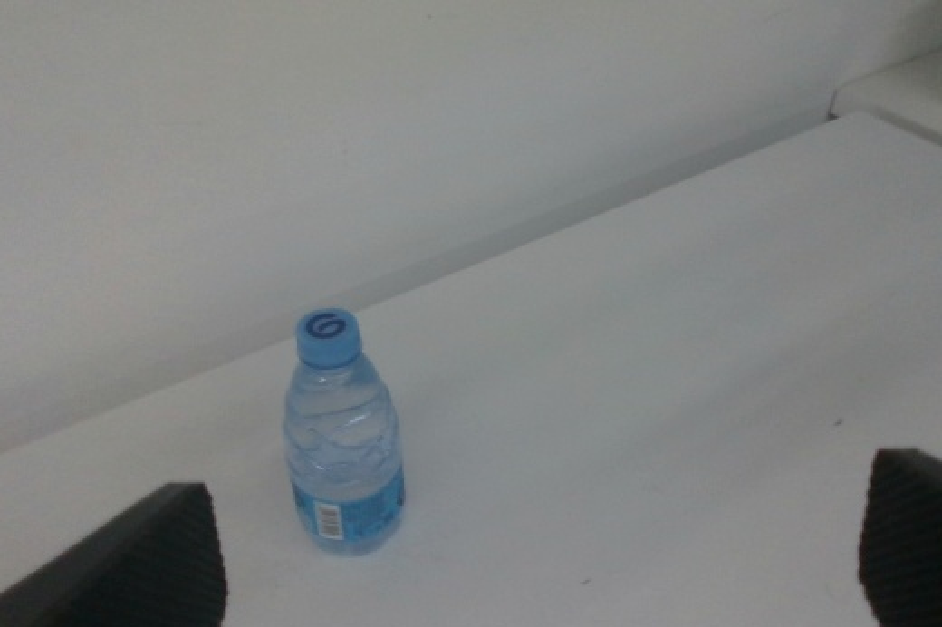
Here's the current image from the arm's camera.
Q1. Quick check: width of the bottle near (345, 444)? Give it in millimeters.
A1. Somewhere near 61 millimeters.

